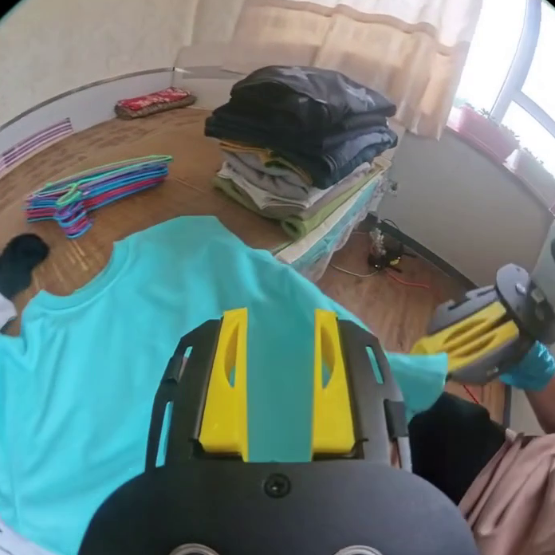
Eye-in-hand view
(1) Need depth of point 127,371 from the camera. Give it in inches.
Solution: About 11.2 inches from the camera.
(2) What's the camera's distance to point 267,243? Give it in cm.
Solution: Looks like 57.1 centimeters.
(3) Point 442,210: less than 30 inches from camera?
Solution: no
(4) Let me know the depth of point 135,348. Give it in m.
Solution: It's roughly 0.314 meters from the lens.
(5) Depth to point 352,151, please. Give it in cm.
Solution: Maybe 47.1 centimeters.
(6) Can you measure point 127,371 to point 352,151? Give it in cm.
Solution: Approximately 62.7 centimeters.
